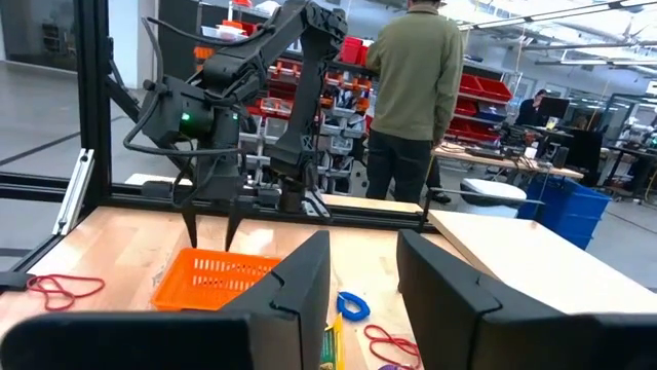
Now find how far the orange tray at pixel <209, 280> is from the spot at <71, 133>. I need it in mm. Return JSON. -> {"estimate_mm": 3661}
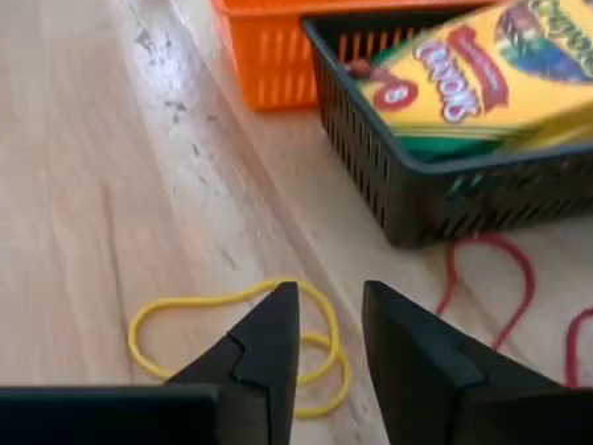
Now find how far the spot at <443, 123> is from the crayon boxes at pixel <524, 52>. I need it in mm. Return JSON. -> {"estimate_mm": 43}
